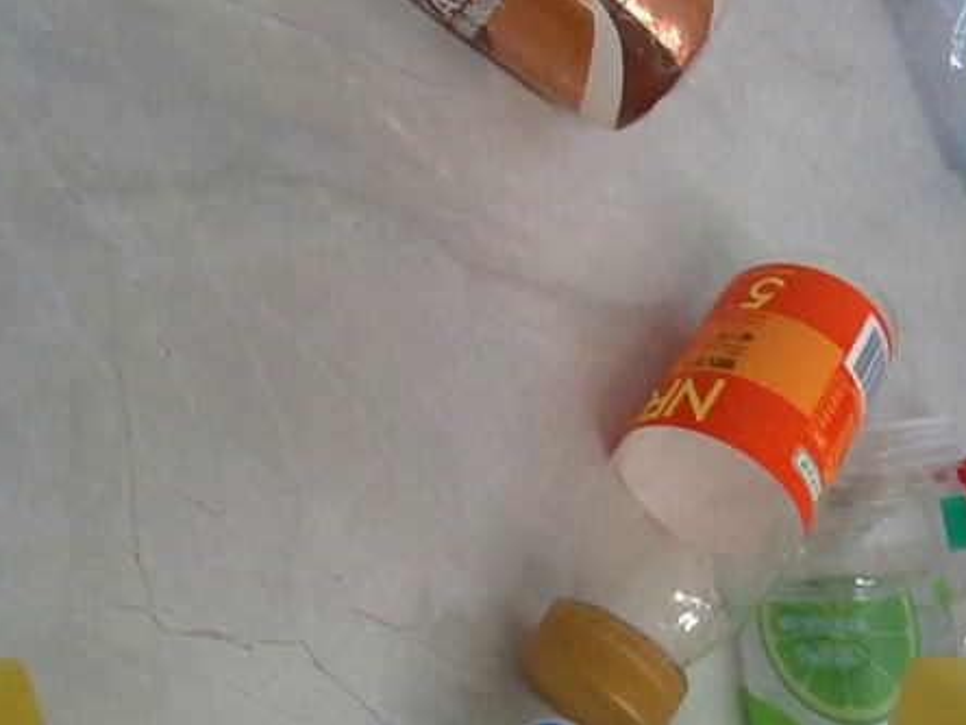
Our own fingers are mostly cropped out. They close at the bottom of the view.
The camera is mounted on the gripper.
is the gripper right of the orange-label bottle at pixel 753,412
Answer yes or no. no
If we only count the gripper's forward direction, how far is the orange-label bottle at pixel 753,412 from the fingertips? about 13.7 centimetres
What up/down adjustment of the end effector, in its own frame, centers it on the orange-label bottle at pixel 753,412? 3.7 centimetres down
